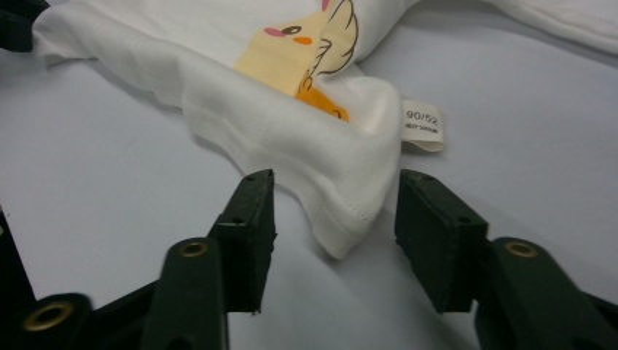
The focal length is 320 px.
I need to know which of point x=142, y=110 and point x=507, y=63 is farther from the camera.
point x=142, y=110
Work out how far the size label at pixel x=423, y=124 is from the camera's viewpoint. I need it in centimeters. Just the number.
12.2
If you measured straight from the size label at pixel x=423, y=124 to point x=507, y=63 with a ruler, what would you get? I need it in centimeters. Just the number.
6.0
What distance is point x=420, y=177 from the camera at? I need it in centimeters. Just the number.
9.1
Need depth of point x=477, y=96 from the camera. I need it in centimeters. Just the number.
13.6
Which is farther away in this picture, point x=193, y=148 or point x=134, y=312?
point x=193, y=148
How far away does point x=276, y=164 sit from the point where this was shot? I need it in centimeters. Just the number.
12.2
